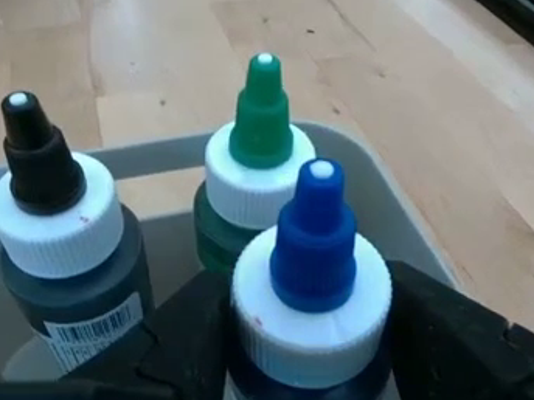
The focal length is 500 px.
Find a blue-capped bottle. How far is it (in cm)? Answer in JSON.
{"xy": [311, 290], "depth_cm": 8.0}
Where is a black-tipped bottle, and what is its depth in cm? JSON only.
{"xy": [73, 264], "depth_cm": 10.9}
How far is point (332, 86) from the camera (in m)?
0.31
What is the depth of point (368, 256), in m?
0.09
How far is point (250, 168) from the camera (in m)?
0.11
